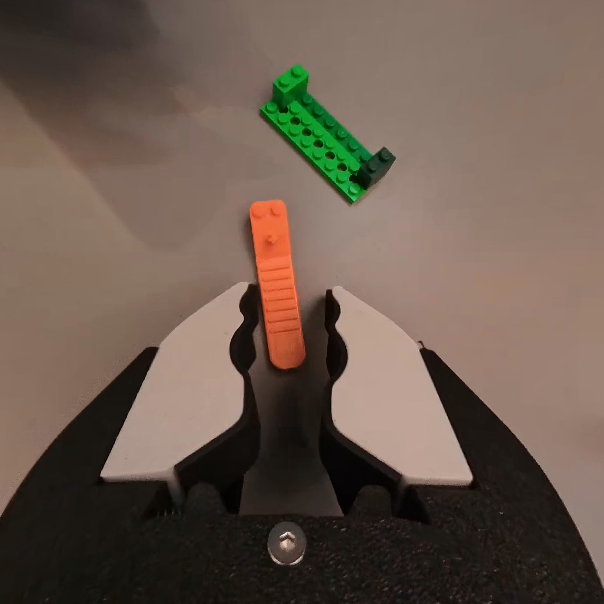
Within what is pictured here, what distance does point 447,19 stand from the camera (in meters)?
0.189

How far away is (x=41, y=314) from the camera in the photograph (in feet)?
0.443

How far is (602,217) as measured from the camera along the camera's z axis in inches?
6.84

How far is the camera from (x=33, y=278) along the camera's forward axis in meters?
0.137

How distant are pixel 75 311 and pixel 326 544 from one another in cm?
13.7

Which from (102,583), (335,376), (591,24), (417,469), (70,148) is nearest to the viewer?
(102,583)

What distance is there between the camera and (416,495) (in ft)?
0.195

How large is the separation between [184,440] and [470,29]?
9.53 inches

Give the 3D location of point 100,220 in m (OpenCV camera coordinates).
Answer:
(-0.090, -0.035, 0.146)

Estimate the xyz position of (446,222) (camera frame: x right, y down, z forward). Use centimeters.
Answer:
(6.9, -3.7, 16.4)

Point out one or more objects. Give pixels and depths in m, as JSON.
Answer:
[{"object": "orange brick separator", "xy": [278, 287], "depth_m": 0.142}, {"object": "grey table", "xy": [67, 261], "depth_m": 0.141}]

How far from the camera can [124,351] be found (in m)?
0.136

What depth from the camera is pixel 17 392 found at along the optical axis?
5.03 inches

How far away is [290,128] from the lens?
16.0cm

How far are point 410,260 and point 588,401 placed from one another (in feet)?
0.336

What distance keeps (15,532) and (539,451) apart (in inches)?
7.09

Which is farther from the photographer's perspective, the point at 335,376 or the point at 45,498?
the point at 335,376

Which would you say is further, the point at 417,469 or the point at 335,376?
the point at 335,376
